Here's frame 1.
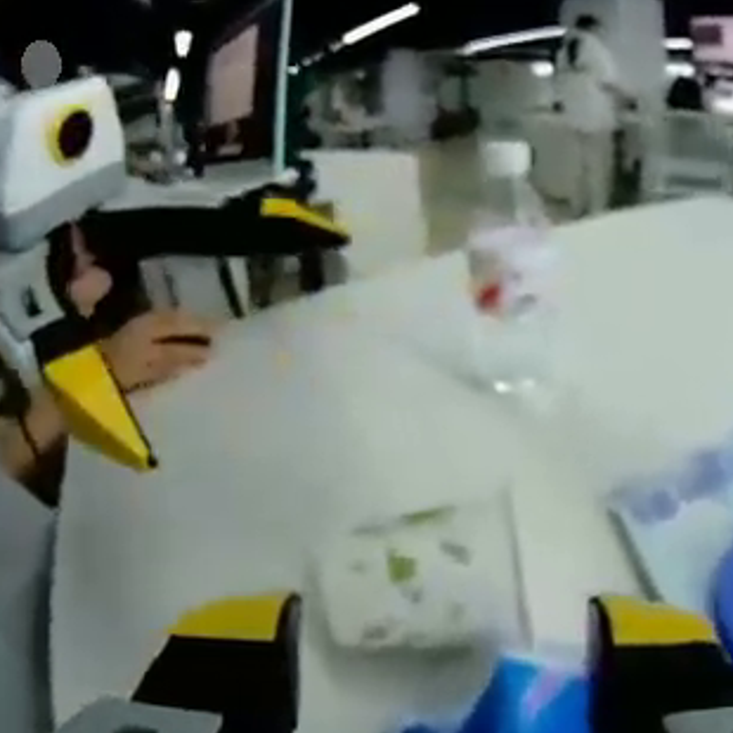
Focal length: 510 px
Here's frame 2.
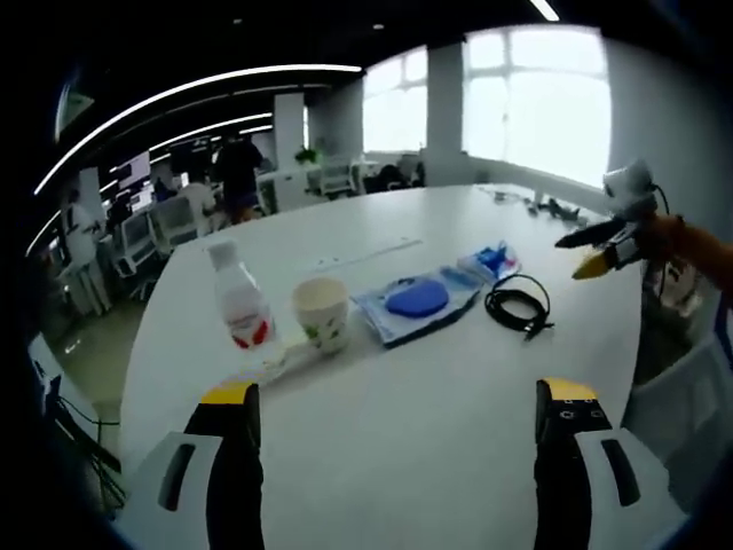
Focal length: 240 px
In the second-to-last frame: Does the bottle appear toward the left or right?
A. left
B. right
B

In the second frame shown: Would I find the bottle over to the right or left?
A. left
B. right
A

